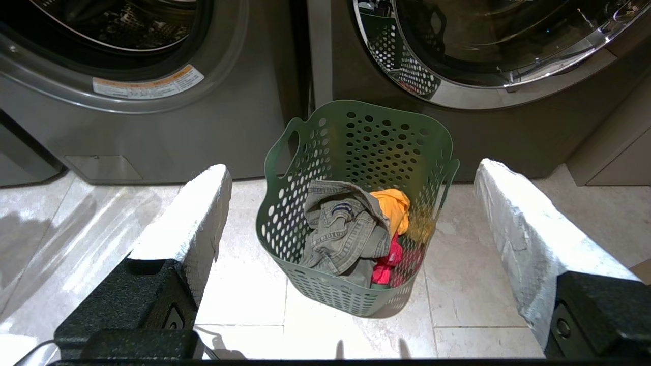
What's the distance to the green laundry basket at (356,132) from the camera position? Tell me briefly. The green laundry basket at (356,132) sits about 76.5 centimeters away.
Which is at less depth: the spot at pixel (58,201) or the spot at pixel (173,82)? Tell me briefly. The spot at pixel (173,82) is closer to the camera.
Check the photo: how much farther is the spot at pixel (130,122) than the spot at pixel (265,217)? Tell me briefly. The spot at pixel (130,122) is 18.4 centimeters farther back.
